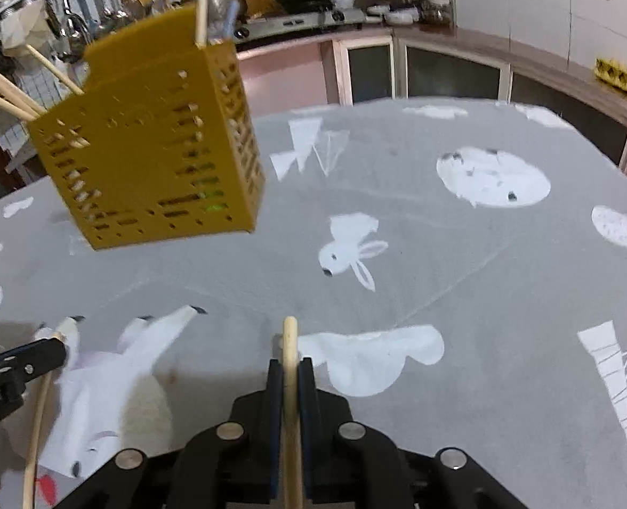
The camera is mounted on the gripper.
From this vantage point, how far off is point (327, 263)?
I'd say 197 millimeters.
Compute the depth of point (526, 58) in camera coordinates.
Maybe 762 millimeters.
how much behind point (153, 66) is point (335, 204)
Point (335, 204) is farther by 89 millimeters.
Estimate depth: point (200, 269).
Depth: 206 millimeters.
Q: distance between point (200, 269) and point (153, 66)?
It's about 132 millimeters.
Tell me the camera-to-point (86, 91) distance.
About 150 millimeters.
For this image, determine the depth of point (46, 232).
Somewhere near 274 millimeters.
